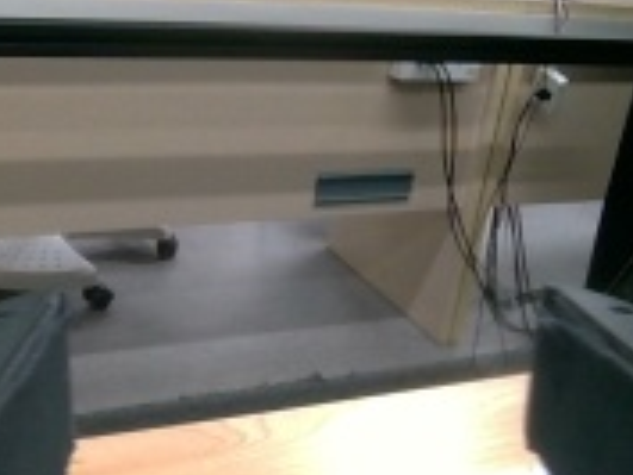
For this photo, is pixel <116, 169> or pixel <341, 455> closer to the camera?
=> Pretty sure it's pixel <341, 455>.
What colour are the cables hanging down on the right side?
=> The hanging cables are black.
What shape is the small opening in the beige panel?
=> The opening is roughly rectangular.
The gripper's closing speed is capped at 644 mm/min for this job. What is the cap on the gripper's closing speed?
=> 644 mm/min
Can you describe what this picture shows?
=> Two dark gripper fingers frame a light wood surface, with a beige panel, hanging cables, a grey floor and part of a wheeled base beyond it.
